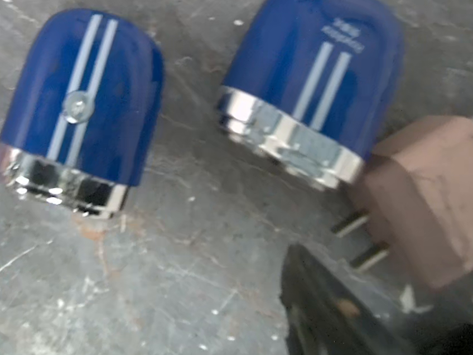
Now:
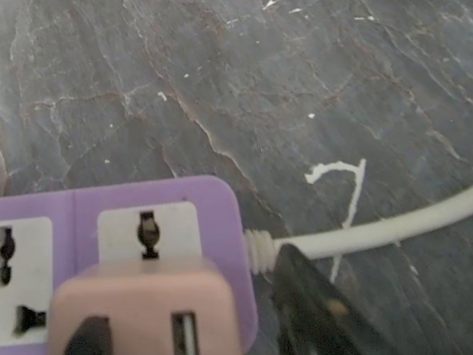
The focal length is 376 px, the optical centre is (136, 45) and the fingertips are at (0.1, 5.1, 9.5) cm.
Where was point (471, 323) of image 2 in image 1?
[51, 9]
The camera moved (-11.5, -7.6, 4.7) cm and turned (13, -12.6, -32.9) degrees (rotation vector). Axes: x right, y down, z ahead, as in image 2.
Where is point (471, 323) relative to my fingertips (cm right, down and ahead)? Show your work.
Match in image 1: (51, 9)
Lens distortion: small
With the camera's turn undone = (51, 9) rotated by (-13, 12.6, 32.9) degrees = (140, 74)
Parallax in x = 140 - 471 = -331 px
Pixels from centre = 140 - 136 = 4 px
Depth = (focal length * move right - pixels from centre * move ahead) / parallax = (376 * (-11.5) - 4 * 4.7) / (-331) = (-4324 - 18.8) / (-331) = -4342.8 / (-331) = 13.1 cm
Right of the camera: about 11.7 cm
Down from the camera: about 9.1 cm
Offset = (right, down, depth) - fingertips = (11.7, 9.1, 13.1) - (0.1, 5.1, 9.5) = (11.6, 4.0, 3.6) cm
Between the fingers? no
